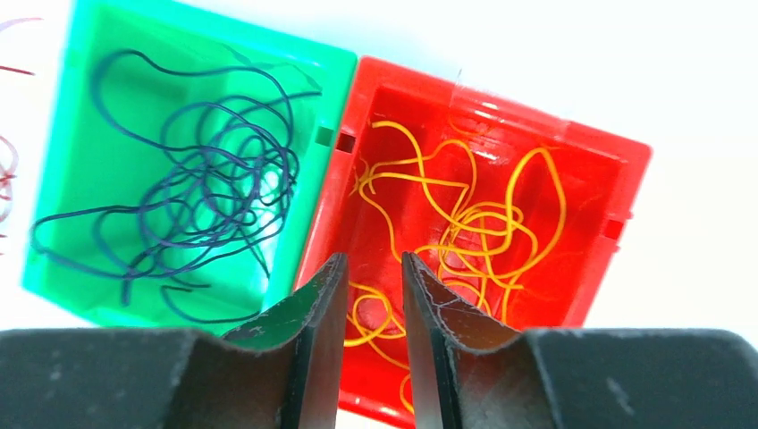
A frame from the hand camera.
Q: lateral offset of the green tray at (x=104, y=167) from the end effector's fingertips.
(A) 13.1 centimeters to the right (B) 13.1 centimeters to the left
(B) 13.1 centimeters to the left
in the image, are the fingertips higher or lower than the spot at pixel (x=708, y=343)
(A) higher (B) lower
(A) higher
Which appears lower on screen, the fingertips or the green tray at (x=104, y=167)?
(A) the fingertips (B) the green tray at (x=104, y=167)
(A) the fingertips
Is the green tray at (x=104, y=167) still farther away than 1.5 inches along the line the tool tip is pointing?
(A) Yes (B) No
(A) Yes
